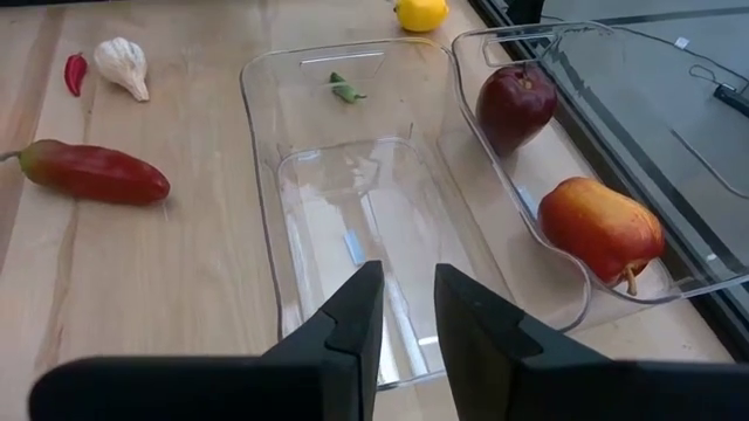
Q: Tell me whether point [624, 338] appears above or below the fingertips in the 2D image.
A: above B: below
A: B
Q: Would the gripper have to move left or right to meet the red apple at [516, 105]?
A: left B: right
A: B
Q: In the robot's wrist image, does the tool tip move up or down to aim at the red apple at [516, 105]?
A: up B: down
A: A
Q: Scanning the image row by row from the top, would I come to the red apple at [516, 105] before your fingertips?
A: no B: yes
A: B
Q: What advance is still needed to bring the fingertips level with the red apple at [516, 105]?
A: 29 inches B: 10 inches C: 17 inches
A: B
